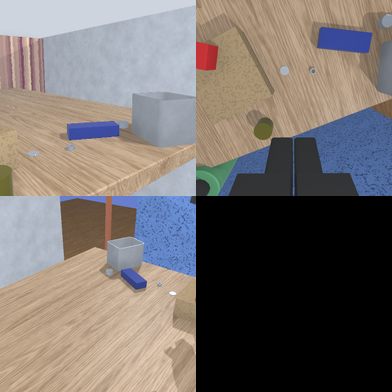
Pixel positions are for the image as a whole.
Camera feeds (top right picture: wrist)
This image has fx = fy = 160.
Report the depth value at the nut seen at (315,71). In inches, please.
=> 13.4 in
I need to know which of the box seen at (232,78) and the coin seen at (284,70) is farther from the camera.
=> The coin
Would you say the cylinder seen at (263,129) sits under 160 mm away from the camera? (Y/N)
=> N
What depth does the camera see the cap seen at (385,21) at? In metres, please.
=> 0.315 m
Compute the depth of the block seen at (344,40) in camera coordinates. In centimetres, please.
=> 31.1 cm
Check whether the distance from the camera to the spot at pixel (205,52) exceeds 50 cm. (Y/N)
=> N
